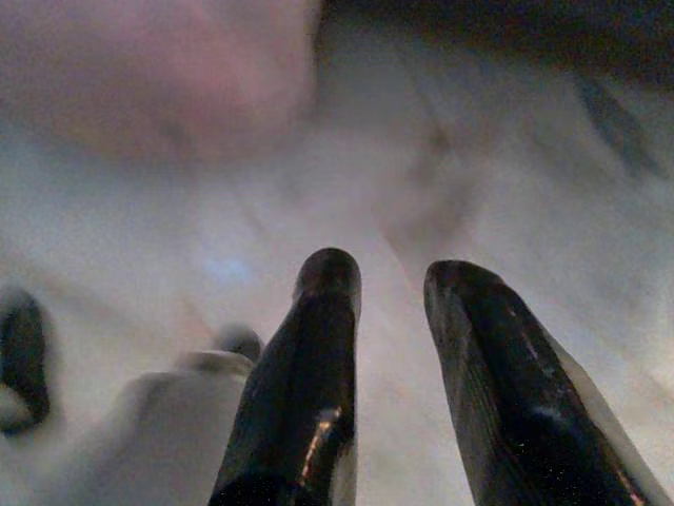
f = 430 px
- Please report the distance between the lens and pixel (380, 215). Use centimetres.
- Roughly 63.2cm.
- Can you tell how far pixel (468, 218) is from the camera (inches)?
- Around 25.8in.
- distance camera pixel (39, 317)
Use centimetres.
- Roughly 56.0cm from the viewpoint.
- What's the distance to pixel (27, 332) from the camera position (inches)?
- 21.9in or so.
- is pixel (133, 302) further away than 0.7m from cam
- no
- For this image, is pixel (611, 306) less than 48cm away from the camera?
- no
